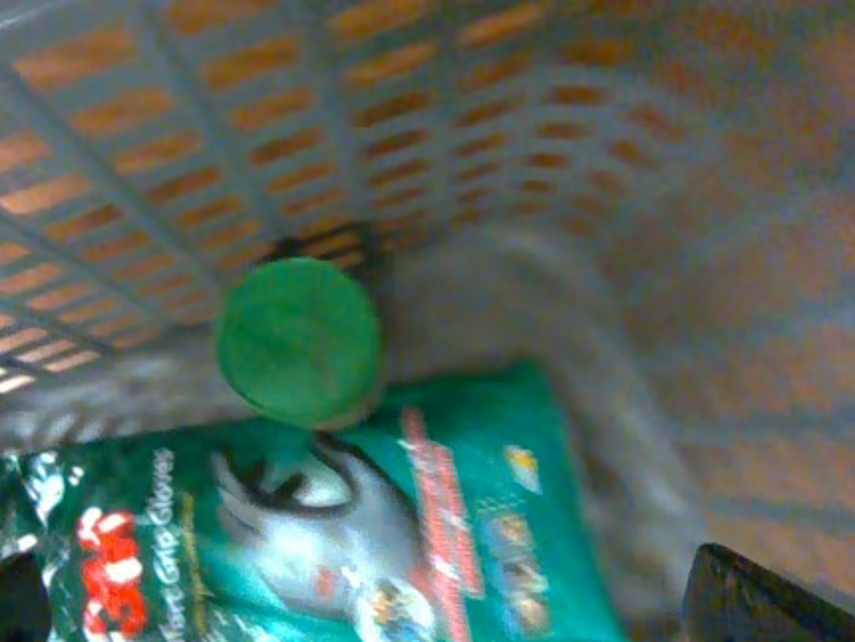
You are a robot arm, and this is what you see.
### How far away from the viewer does the green-lidded jar seen at (301, 334) sit? I need it in centimeters.
The green-lidded jar seen at (301, 334) sits about 25.7 centimetres away.

### Robot, how far forward along the gripper's pointing direction is the green packet seen at (271, 555) from your fingertips? I need it in centimeters.
15.7 centimetres ahead.

### How far do the fingertips need to slide left or right to match up with the green-lidded jar seen at (301, 334)? I need it in centimeters.
Estimate: 2.8 centimetres left.

### Tell me the sideways offset of the green packet seen at (271, 555) relative to the end effector. I need it in centimeters.
Close to 4.6 centimetres left.

